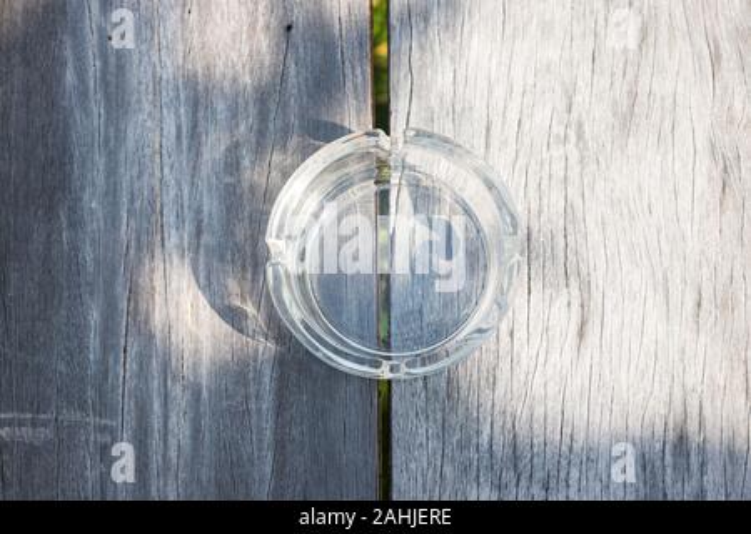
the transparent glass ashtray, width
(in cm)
~10.6 cm
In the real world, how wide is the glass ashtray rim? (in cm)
~10.7 cm
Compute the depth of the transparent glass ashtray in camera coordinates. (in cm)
~53.0 cm
